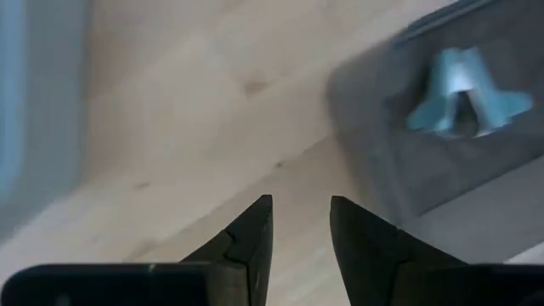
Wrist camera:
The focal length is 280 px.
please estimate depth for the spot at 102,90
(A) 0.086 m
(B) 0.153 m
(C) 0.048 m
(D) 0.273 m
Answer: B
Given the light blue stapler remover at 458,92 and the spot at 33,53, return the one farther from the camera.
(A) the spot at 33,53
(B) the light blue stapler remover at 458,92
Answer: B
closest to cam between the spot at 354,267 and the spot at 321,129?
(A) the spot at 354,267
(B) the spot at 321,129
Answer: A
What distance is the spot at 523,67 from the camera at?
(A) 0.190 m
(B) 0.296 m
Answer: A
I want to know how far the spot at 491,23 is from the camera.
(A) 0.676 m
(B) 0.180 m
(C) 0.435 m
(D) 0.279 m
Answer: B
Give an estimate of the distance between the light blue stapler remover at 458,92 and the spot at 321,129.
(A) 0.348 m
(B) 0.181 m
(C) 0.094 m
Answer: C
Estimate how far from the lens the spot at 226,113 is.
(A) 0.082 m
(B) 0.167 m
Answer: B
